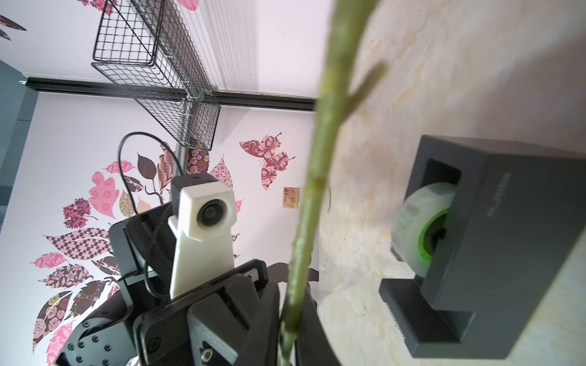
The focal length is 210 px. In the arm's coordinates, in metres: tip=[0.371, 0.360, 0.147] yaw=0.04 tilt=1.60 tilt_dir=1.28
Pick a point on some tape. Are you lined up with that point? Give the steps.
Tape: at (418, 229)
Going straight down, the gripper lands at: (574, 321)
Offset right in the picture ≈ 0.029 m, after correcting for the viewing angle (in raw pixels, the point is left of the landing spot)
Offset up in the picture ≈ 0.018 m
Picture right, in the arm's axes = (cos(yaw), sin(yaw)) = (cos(0.04), sin(0.04)) = (0.999, 0.040)
Picture up, in the arm's axes = (-sin(yaw), cos(yaw)) = (-0.040, 0.999)
Move = offset right × picture right + offset up × picture up = 0.029 × (0.999, 0.040) + 0.018 × (-0.040, 0.999) = (0.028, 0.019) m
Target = tip + move = (0.371, 0.360) + (0.028, 0.019) = (0.399, 0.379) m
Length of the move = √(0.028² + 0.019²) = 0.034 m
Lined up (within 0.02 m)? 0.034 ≥ 0.02, so no
